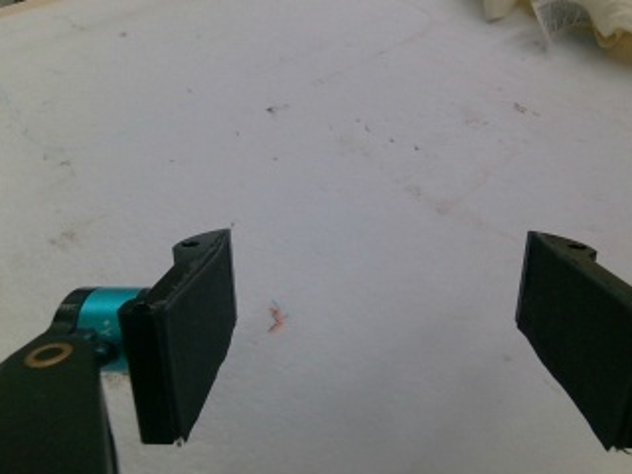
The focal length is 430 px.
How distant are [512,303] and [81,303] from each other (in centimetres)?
15.0

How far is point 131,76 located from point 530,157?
252mm

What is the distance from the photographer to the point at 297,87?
270mm

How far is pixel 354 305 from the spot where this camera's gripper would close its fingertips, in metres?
0.061

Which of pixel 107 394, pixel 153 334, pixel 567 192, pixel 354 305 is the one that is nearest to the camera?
pixel 153 334

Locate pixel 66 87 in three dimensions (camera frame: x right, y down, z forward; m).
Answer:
(-0.161, -0.096, 0.282)

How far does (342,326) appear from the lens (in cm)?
16.6

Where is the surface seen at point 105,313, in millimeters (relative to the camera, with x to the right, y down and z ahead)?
(-38, 14, 80)

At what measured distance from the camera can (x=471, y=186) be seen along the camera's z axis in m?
0.209

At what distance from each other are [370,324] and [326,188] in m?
0.077

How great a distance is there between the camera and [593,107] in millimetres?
244

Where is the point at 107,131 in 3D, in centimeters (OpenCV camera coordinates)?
(-11.9, -6.1, 25.0)

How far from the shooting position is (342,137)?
237 mm

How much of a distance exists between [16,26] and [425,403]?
1.307 feet

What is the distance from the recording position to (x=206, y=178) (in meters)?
0.221

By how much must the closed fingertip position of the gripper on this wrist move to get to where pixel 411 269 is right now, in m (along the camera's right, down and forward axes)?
(0.026, 0.006, 0.067)

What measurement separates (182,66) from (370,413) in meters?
0.254

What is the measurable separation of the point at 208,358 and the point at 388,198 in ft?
0.455

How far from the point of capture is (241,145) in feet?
0.778

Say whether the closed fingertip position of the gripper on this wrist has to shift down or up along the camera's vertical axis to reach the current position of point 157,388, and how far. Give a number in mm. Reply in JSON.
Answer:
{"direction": "down", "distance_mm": 18}

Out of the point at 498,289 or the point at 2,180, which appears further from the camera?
the point at 2,180

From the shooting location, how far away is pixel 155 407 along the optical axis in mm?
73

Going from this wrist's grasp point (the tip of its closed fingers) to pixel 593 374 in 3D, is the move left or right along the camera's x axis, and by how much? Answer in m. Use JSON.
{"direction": "right", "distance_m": 0.035}

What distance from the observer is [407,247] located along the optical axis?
18.7 cm

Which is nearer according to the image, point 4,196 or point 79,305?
point 79,305

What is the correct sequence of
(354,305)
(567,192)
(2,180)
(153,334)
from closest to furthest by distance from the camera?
1. (153,334)
2. (354,305)
3. (567,192)
4. (2,180)
